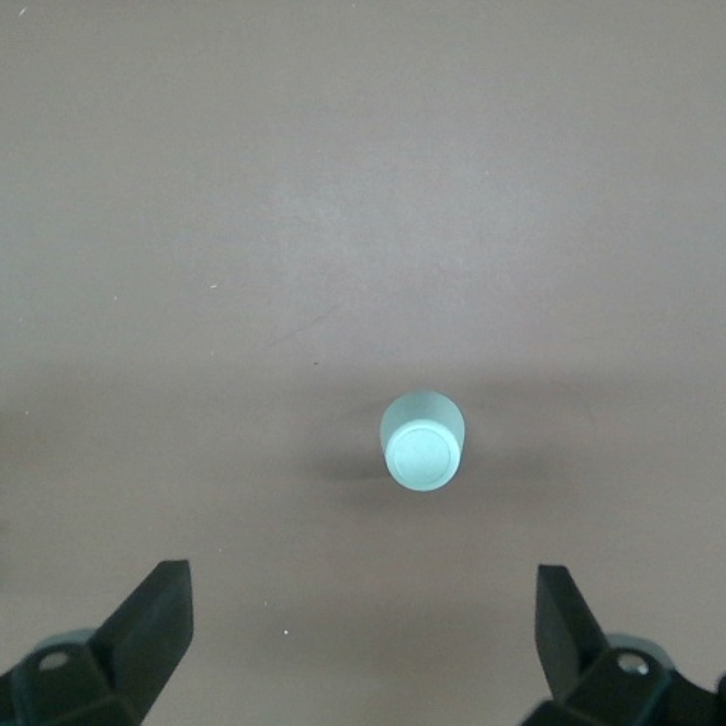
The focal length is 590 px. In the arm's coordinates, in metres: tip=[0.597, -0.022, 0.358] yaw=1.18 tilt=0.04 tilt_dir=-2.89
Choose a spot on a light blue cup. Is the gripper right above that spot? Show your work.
Light blue cup: pixel (424, 427)
Going straight down, the gripper lands at: (402, 402)
Gap right in the picture ≈ 0.018 m
Gap up in the picture ≈ -0.010 m
Picture right, in the arm's axes = (cos(yaw), sin(yaw)) = (cos(1.18), sin(1.18)) = (0.381, 0.925)
Picture up, in the arm's axes = (-sin(yaw), cos(yaw)) = (-0.925, 0.381)
Move = gap right × picture right + gap up × picture up = 0.018 × (0.381, 0.925) + (-0.010) × (-0.925, 0.381) = (0.016, 0.013) m
Goal = tip + move = (0.597, -0.022) + (0.016, 0.013) = (0.613, -0.009) m
Distance to move = √(0.016² + 0.013²) = 0.021 m
Lined up (within 0.02 m)? 0.021 ≥ 0.02, so no
